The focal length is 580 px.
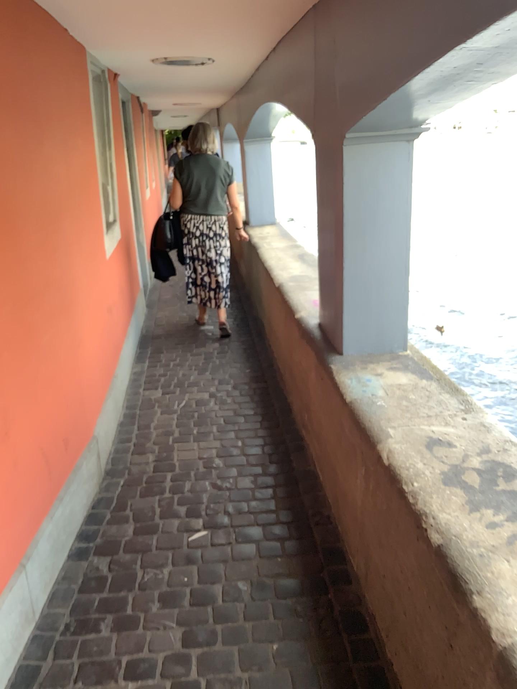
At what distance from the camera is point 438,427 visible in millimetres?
1766

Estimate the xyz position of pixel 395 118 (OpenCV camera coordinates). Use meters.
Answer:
(0.45, -0.71, 1.89)

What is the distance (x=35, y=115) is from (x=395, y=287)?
1480mm

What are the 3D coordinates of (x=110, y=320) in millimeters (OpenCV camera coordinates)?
(-842, -95, 3314)

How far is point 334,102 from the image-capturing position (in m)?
2.06

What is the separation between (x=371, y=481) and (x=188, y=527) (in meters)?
0.89

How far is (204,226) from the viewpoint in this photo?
448cm

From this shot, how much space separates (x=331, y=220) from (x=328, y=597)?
1345mm

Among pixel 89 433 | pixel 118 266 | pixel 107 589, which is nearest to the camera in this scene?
pixel 107 589

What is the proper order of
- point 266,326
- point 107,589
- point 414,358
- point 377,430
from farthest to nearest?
1. point 266,326
2. point 414,358
3. point 107,589
4. point 377,430

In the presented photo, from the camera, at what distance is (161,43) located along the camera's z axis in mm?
3014

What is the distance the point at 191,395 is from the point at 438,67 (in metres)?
2.51

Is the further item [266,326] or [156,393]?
[266,326]

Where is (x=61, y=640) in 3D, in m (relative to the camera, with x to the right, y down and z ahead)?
(-0.61, 0.94, 1.80)

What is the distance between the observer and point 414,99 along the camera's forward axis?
1650mm

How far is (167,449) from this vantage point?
9.43ft

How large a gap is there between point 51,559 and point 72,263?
45.9 inches

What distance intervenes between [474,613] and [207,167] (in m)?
3.85

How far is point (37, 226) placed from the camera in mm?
2020

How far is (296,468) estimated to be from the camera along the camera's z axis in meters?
2.68

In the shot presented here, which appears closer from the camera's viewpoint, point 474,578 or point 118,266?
point 474,578

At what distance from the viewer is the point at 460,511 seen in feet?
4.47
